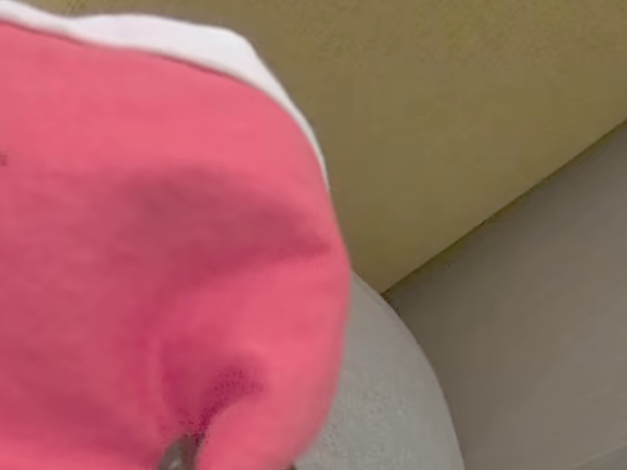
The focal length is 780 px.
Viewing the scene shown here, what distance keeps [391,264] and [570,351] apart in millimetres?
136

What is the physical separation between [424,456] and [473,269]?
176 millimetres

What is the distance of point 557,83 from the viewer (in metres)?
0.453

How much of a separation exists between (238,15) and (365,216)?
0.151 m

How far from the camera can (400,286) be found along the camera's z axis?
57.4 cm

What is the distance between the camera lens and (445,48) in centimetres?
43.4

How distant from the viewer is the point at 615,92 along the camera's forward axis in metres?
0.461

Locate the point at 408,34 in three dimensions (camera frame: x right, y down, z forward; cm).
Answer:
(4.6, -9.8, 42.8)

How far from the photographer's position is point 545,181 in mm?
526

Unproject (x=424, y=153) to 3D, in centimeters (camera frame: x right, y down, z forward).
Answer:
(6.2, -4.5, 47.8)

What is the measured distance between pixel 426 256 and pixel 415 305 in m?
0.039

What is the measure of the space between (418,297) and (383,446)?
20.9 cm

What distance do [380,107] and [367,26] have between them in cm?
4.8

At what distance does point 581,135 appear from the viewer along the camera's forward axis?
1.571ft

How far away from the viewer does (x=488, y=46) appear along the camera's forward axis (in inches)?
17.15

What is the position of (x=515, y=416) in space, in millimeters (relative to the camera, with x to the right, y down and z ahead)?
(116, 105, 455)

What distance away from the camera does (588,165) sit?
509 millimetres

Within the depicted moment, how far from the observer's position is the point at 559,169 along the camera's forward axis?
20.53 inches
